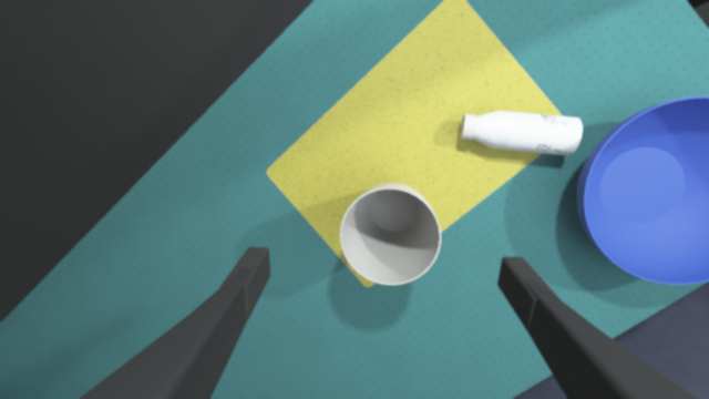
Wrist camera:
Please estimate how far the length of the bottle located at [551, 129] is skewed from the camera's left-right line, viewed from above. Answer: 6°
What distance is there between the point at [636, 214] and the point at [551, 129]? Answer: 163 mm
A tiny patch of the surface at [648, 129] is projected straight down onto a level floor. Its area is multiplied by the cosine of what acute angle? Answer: 40°
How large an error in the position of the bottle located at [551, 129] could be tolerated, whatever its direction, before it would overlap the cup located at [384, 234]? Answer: 84 mm
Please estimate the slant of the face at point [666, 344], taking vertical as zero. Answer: 0°
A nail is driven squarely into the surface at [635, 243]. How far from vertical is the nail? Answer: 40°
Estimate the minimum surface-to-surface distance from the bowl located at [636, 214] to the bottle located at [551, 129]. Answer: 14 mm
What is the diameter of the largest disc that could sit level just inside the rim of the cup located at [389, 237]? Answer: 92 mm
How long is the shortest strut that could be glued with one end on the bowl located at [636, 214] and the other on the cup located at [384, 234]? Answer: 159 mm
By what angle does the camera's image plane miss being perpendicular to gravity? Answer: 12°
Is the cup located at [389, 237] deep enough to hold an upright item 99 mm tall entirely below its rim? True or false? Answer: true
